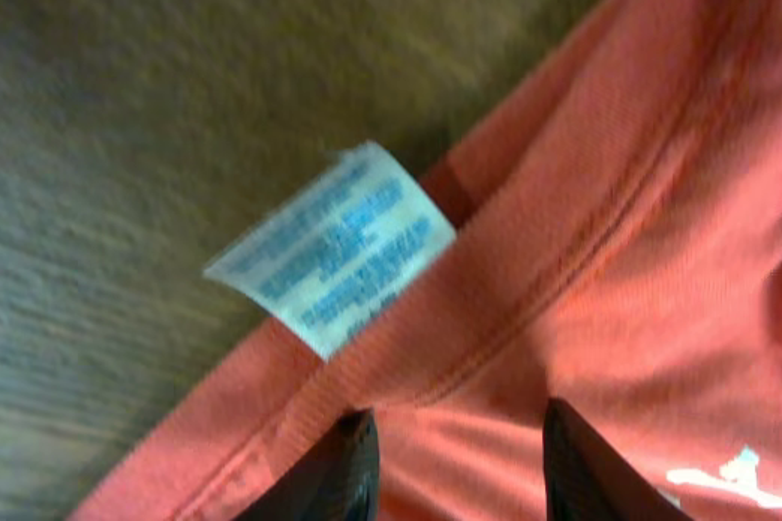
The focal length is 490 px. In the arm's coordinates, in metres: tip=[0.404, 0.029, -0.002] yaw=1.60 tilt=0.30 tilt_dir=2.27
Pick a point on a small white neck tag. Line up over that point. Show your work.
Small white neck tag: at (333, 256)
Going straight down, the gripper lands at: (452, 409)
Gap right in the image ≈ -0.022 m
Gap up in the image ≈ 0.034 m
Image right, in the arm's axes = (cos(yaw), sin(yaw)) = (cos(1.60), sin(1.60)) = (-0.029, 1.000)
Image up, in the arm's axes = (-sin(yaw), cos(yaw)) = (-1.000, -0.029)
Move = gap right · image right + gap up · image up = -0.022 · (-0.029, 1.000) + 0.034 · (-1.000, -0.029) = (-0.033, -0.023) m
Target = tip + move = (0.404, 0.029) + (-0.033, -0.023) = (0.371, 0.006) m
Length of the move = √((-0.033)² + (-0.023)²) = 0.040 m
Lined up before the move (within 0.02 m)? 0.040 ≥ 0.02, so no
